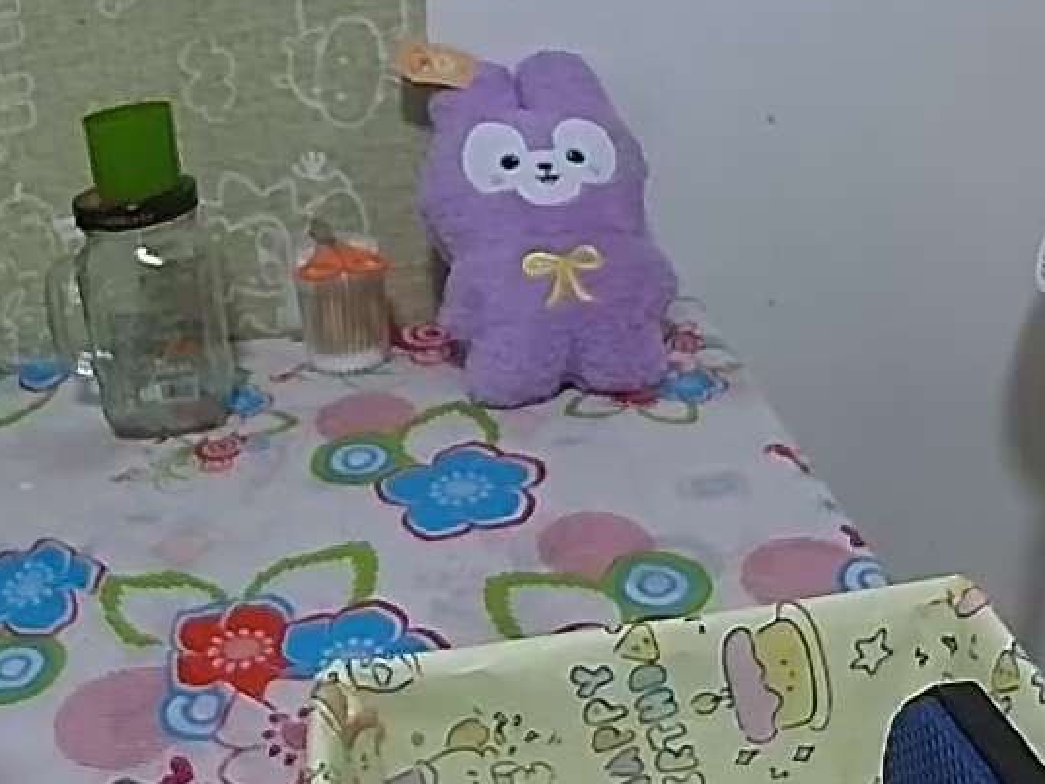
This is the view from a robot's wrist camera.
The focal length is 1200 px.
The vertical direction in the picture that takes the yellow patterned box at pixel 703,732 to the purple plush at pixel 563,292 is up.
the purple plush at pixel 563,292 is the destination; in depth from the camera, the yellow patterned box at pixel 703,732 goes farther
